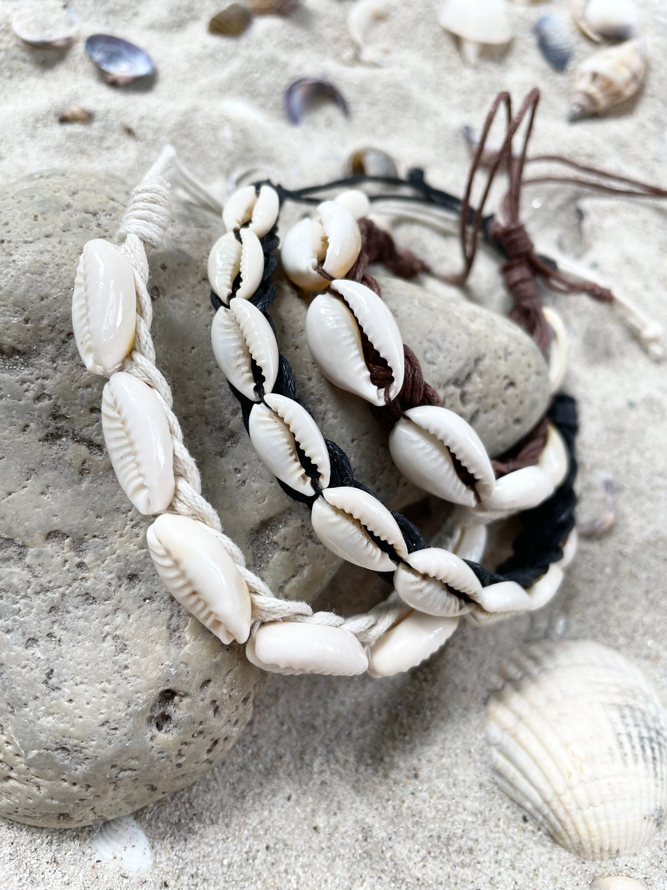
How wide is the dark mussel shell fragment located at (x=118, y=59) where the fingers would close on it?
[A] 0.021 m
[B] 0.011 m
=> [B] 0.011 m
